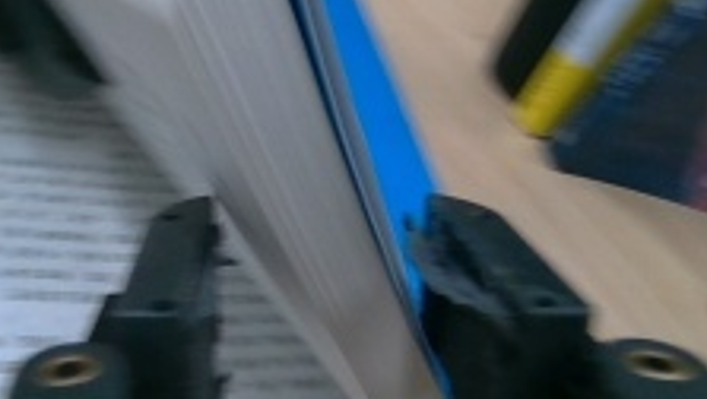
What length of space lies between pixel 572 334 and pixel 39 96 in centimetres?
21.7

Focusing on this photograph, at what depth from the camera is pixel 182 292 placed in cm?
7.8

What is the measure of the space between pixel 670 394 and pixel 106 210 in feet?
0.602

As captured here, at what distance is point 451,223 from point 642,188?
0.810 ft

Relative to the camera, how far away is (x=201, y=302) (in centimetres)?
7.9

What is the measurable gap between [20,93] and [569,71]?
21.7cm

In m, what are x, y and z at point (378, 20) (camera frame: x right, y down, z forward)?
(0.012, -0.089, 0.347)

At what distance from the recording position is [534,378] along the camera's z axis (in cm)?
7.8

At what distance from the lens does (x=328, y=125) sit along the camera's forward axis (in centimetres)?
11.9

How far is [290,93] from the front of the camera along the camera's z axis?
11.7cm

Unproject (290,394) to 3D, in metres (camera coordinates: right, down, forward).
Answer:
(-0.019, 0.056, 0.197)

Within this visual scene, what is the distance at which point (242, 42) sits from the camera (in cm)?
11.4

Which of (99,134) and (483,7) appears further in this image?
(483,7)

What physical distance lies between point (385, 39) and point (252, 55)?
0.230 metres

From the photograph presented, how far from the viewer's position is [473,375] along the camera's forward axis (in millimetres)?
86

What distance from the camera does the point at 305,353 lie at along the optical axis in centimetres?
20.8

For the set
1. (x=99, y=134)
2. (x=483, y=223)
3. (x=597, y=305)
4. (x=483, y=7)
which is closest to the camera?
(x=483, y=223)

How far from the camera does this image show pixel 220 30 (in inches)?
4.46

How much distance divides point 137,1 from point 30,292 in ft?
0.359

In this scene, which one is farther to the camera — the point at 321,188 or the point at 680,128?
the point at 680,128

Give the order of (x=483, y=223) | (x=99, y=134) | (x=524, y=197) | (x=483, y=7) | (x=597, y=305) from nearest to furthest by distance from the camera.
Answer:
1. (x=483, y=223)
2. (x=99, y=134)
3. (x=597, y=305)
4. (x=524, y=197)
5. (x=483, y=7)

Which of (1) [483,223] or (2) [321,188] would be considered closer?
(1) [483,223]

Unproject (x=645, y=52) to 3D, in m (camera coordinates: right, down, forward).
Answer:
(0.106, -0.054, 0.269)
